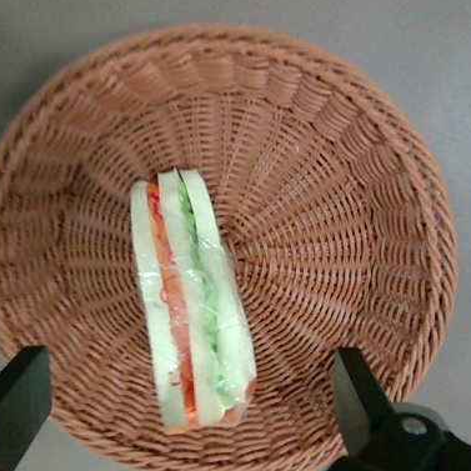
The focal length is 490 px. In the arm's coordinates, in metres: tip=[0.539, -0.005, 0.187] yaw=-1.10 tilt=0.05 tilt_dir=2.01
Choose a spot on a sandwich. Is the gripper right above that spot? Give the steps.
Sandwich: at (189, 305)
Going straight down, the gripper lands at: (220, 256)
Gap right in the image ≈ -0.015 m
Gap up in the image ≈ -0.020 m
Image right, in the arm's axes = (cos(yaw), sin(yaw)) = (cos(-1.10), sin(-1.10)) = (0.454, -0.891)
Image up, in the arm's axes = (-sin(yaw), cos(yaw)) = (0.891, 0.454)
Move = gap right × image right + gap up × image up = -0.015 × (0.454, -0.891) + (-0.020) × (0.891, 0.454) = (-0.025, 0.004) m
Goal = tip + move = (0.539, -0.005) + (-0.025, 0.004) = (0.514, -0.001) m
Distance to move = √((-0.025)² + 0.004²) = 0.025 m
Lined up (within 0.02 m)? 0.025 ≥ 0.02, so no
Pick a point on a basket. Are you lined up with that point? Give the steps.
Basket: at (354, 205)
Going straight down, the gripper lands at: (220, 256)
Gap right in the image ≈ 0.086 m
Gap up in the image ≈ 0.020 m
Image right, in the arm's axes = (cos(yaw), sin(yaw)) = (cos(-1.10), sin(-1.10)) = (0.454, -0.891)
Image up, in the arm's axes = (-sin(yaw), cos(yaw)) = (0.891, 0.454)
Move = gap right × image right + gap up × image up = 0.086 × (0.454, -0.891) + 0.020 × (0.891, 0.454) = (0.057, -0.068) m
Goal = tip + move = (0.539, -0.005) + (0.057, -0.068) = (0.596, -0.073) m
Distance to move = √(0.057² + (-0.068)²) = 0.089 m
Lined up (within 0.02 m)? 0.089 ≥ 0.02, so no
